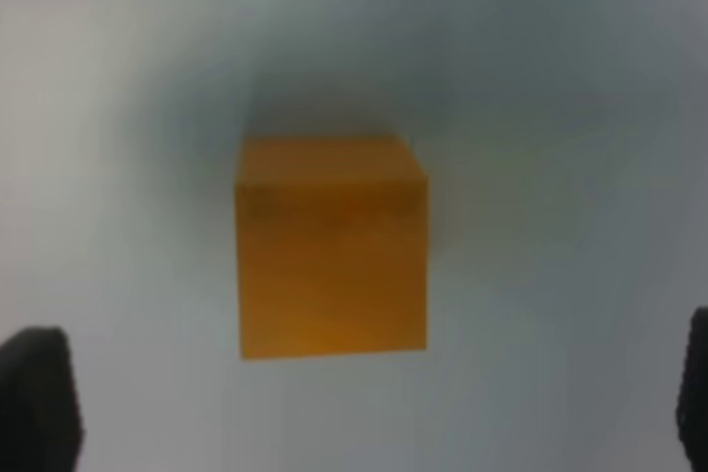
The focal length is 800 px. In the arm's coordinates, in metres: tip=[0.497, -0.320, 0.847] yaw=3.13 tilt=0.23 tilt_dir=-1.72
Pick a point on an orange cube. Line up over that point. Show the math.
Orange cube: pixel (331, 210)
Going straight down, the gripper lands at: (341, 264)
Offset right in the image ≈ -0.002 m
Offset up in the image ≈ 0.011 m
Image right, in the arm's axes = (cos(yaw), sin(yaw)) = (cos(3.13), sin(3.13)) = (-1.000, 0.012)
Image up, in the arm's axes = (-sin(yaw), cos(yaw)) = (-0.012, -1.000)
Move = offset right · image right + offset up · image up = -0.002 · (-1.000, 0.012) + 0.011 · (-0.012, -1.000) = (0.002, -0.011) m
Target = tip + move = (0.497, -0.320) + (0.002, -0.011) = (0.499, -0.331) m
Distance to move = √(0.002² + (-0.011)²) = 0.011 m
Lined up to begin with (within 0.02 m)? 0.011 < 0.02, so yes
